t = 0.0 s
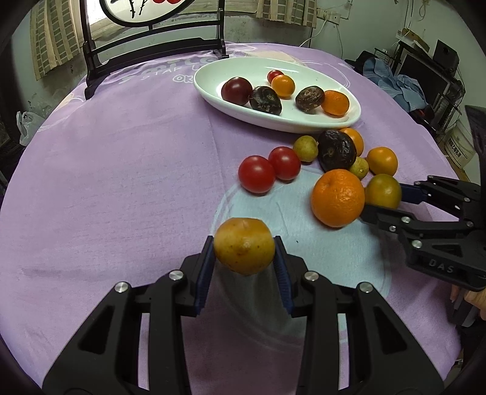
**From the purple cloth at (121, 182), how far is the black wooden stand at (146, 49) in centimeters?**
39.6

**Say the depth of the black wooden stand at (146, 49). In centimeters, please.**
31.0

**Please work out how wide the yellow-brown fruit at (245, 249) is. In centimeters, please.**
3.5

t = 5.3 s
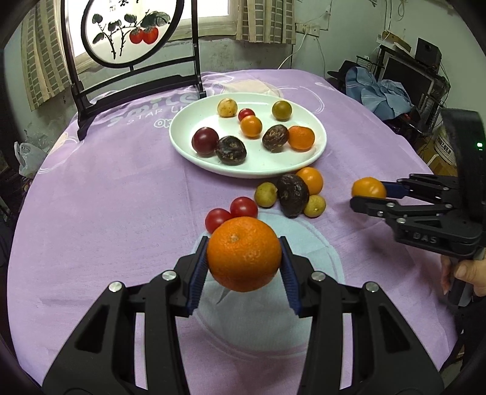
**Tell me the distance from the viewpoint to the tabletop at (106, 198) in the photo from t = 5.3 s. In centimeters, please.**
21.5

